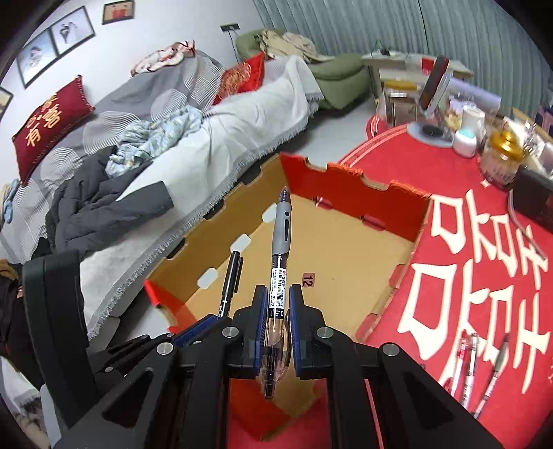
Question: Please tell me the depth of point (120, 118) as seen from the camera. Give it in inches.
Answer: 34.4 inches

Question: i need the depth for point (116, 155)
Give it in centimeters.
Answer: 73.1 centimeters

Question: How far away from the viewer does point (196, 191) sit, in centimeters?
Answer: 82.5 centimeters

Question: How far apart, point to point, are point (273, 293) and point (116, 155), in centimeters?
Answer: 105.8 centimeters

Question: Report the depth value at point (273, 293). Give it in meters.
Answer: 0.119 meters

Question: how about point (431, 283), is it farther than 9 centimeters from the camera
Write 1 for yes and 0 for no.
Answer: 1

